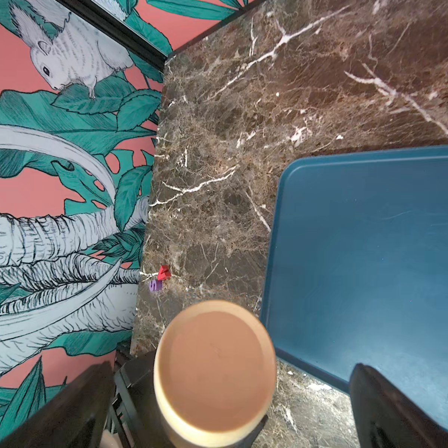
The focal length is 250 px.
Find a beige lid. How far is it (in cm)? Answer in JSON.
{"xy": [197, 395], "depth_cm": 14.4}
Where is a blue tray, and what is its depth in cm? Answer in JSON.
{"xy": [411, 237], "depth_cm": 27.5}
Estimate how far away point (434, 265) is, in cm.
26.0
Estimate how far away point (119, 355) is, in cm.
64.3
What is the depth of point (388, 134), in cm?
30.3
